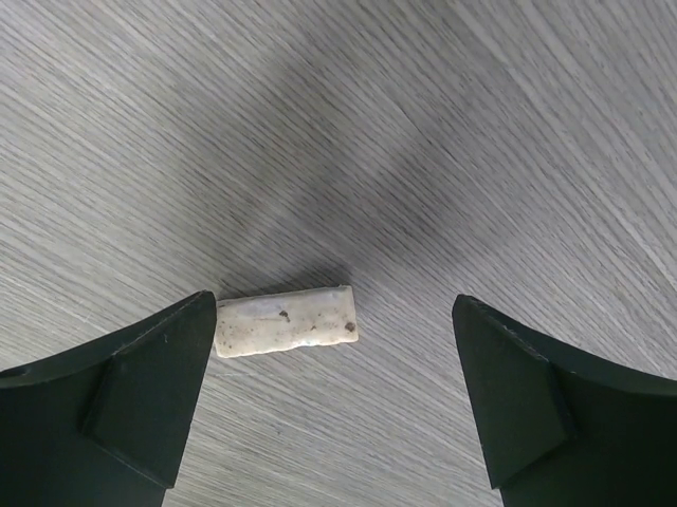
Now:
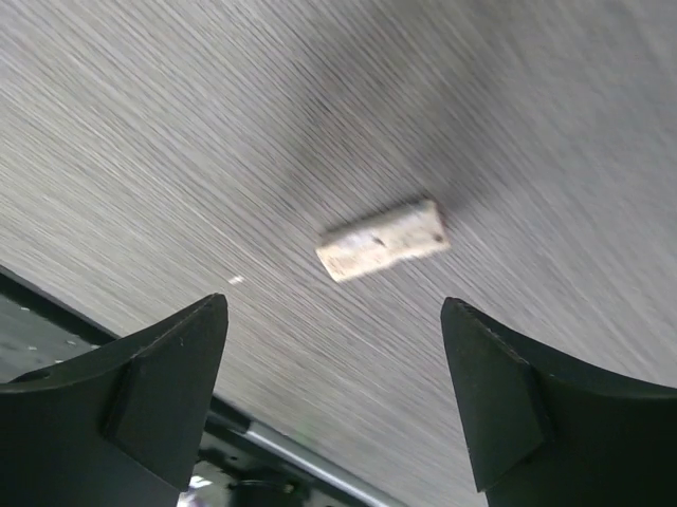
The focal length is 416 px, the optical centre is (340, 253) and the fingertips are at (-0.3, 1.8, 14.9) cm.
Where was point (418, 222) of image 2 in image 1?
[333, 301]
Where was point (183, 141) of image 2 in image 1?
[40, 231]
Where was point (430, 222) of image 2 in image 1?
[345, 305]
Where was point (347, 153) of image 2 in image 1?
[239, 225]
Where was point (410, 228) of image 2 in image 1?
[323, 307]
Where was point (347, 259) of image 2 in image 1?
[243, 329]
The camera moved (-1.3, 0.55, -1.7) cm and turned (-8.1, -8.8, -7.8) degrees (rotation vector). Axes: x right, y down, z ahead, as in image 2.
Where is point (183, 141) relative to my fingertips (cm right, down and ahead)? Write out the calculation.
In image 1: (40, 231)
Lens distortion: small
Corrected for the turn = (40, 231) rotated by (8.1, 8.8, 7.8) degrees = (131, 142)
Parallax in x = 131 − 183 = -52 px
Pixels from centre = 131 − 340 = -209 px
Depth = (focal length × move right − pixels from centre × move ahead) / parallax = (416 × (-1.3) − (-209) × (-1.7)) / (-52) = (-540.8 − 355.3) / (-52) = -896.1 / (-52) = 17.2 cm
Right of the camera = (x − centre x) × depth / focal length = (183 − 340) × 17.2 / 416 = -6.5 cm
Down from the camera = (y − centre y) × depth / focal length = (141 − 253) × 17.2 / 416 = -4.6 cm
From the fingertips = (right, down, depth) − fingertips = (-6.5, -4.6, 17.2) − (-0.3, 1.8, 14.9) = (-6.2, -6.4, 2.3) cm
Would the fingertips close on that exact spot? no
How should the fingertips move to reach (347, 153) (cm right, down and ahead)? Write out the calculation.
In image 1: (239, 225)
Lens distortion: small
Corrected for the turn = (239, 225) rotated by (8.1, 8.8, 7.8) degrees = (312, 157)
Parallax in x = 312 − 347 = -35 px
Pixels from centre = 312 − 340 = -28 px
Depth = (focal length × move right − pixels from centre × move ahead) / parallax = (416 × (-1.3) − (-28) × (-1.7)) / (-35) = (-540.8 − 47.6) / (-35) = -588.4 / (-35) = 16.8 cm
Right of the camera = (x − centre x) × depth / focal length = (347 − 340) × 16.8 / 416 = 0.3 cm
Down from the camera = (y − centre y) × depth / focal length = (153 − 253) × 16.8 / 416 = -4.0 cm
From the fingertips = (right, down, depth) − fingertips = (0.3, -4.0, 16.8) − (-0.3, 1.8, 14.9) = (0.6, -5.8, 1.9) cm
Would the fingertips close on that exact spot? no
